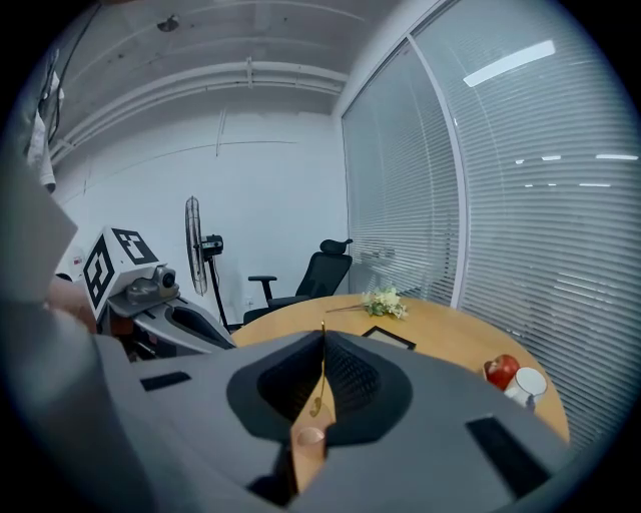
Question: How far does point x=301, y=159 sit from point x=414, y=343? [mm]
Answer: About 1737 mm

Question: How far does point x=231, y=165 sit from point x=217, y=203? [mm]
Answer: About 426 mm

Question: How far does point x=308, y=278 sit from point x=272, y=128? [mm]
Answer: About 1663 mm

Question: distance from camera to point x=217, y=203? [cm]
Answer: About 131.7 cm

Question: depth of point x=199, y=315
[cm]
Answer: About 14.1 cm

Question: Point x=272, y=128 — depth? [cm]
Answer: About 133.1 cm

